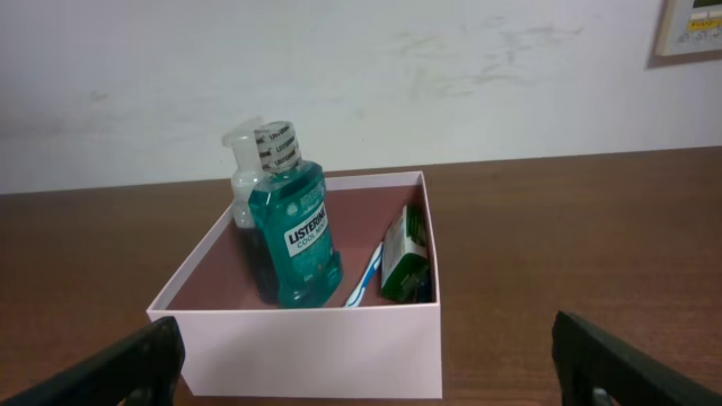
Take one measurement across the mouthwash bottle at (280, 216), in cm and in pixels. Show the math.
Real span ≈ 6.1 cm
Endpoints: (255, 222), (325, 208)
Span in pixels = √((325 - 255)² + (222 - 208)²) = 71 px
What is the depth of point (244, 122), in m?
0.630
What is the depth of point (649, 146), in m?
0.560
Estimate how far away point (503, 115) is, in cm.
56.8
